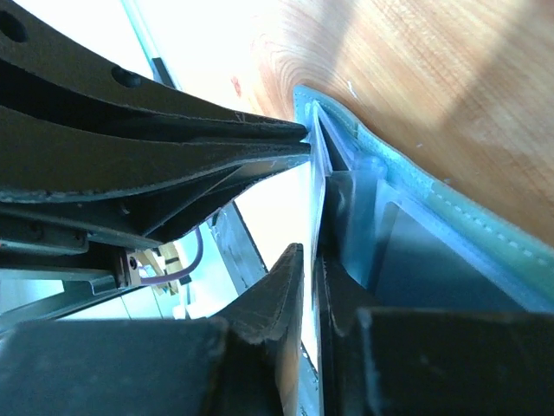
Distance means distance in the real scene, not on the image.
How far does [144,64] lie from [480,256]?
0.537 meters

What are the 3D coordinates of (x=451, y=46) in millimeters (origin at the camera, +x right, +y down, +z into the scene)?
(46, -43, 94)

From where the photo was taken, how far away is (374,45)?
120mm

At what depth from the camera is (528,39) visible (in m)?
0.076

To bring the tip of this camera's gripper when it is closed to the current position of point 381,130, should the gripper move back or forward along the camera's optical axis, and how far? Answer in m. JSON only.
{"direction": "back", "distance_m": 0.020}

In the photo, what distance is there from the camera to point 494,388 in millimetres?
28

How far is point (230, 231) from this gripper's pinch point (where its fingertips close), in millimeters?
227

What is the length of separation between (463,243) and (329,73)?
0.086 meters

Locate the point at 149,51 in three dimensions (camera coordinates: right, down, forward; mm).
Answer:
(-160, -197, 480)

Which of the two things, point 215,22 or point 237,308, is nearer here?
point 237,308

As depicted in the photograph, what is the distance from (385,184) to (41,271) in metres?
0.113

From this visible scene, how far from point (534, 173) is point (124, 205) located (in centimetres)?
13.2

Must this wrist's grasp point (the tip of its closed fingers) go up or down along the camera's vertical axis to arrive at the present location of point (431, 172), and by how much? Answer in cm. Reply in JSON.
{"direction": "up", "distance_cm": 2.8}

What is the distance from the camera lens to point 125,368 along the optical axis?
3.2 cm

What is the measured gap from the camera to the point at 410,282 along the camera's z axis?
0.116 m

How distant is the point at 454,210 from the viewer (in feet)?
0.335

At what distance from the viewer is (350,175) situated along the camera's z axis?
0.126 metres

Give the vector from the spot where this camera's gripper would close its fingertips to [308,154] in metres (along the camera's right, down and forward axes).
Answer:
(0.007, -0.041, 0.016)

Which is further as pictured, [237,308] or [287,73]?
[287,73]

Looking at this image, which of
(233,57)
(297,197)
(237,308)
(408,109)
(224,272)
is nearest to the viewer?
(237,308)

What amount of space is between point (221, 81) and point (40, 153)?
0.197 meters

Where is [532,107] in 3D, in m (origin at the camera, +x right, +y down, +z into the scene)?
(0.058, -0.023, 0.079)

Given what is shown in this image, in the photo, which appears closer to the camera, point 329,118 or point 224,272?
point 329,118

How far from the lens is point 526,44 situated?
0.076m

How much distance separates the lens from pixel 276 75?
0.626 feet

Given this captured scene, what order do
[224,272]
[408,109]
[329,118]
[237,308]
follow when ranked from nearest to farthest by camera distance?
[237,308], [408,109], [329,118], [224,272]

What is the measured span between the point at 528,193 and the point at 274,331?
0.231 feet
